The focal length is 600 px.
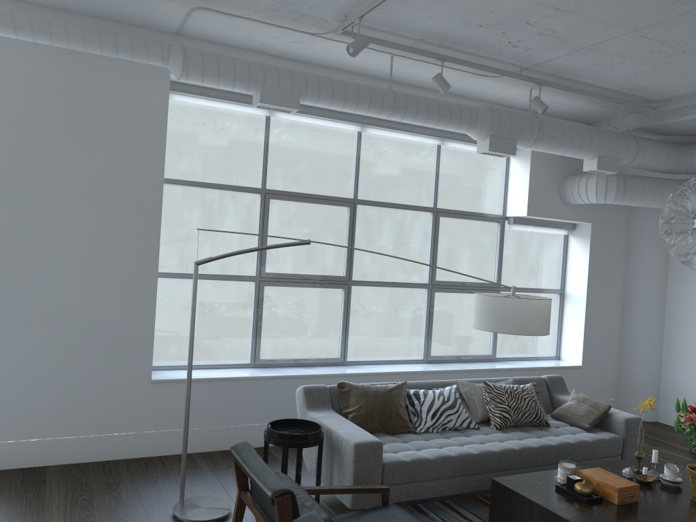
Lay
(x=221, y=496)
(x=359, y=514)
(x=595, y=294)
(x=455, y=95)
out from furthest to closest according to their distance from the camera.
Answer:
(x=595, y=294), (x=455, y=95), (x=221, y=496), (x=359, y=514)

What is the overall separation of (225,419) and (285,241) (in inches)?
650

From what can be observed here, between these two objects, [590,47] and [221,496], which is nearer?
[221,496]

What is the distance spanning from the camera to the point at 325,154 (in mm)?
22941

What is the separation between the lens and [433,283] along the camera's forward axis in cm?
611

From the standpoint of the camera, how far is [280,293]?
20946 mm

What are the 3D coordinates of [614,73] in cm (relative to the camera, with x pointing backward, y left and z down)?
(-480, -212, -150)

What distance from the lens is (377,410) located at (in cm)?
425

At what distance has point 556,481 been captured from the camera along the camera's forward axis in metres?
3.51

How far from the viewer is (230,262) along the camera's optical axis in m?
19.5

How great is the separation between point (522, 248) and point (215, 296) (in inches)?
582

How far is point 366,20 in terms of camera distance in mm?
4066

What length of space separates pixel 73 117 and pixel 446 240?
22.5m

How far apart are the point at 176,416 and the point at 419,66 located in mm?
3415

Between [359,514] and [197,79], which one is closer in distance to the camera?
[359,514]

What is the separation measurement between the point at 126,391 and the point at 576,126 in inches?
175

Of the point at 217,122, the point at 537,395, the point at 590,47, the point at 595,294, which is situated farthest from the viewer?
the point at 217,122

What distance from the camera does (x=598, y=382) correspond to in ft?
22.2

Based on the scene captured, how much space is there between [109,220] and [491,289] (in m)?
3.91

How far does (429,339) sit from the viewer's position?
6116mm

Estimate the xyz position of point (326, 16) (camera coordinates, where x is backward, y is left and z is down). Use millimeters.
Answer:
(-4037, 143, -1637)

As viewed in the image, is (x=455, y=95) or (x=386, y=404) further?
(x=455, y=95)

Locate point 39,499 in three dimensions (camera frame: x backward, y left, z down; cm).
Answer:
(-374, 191, 148)
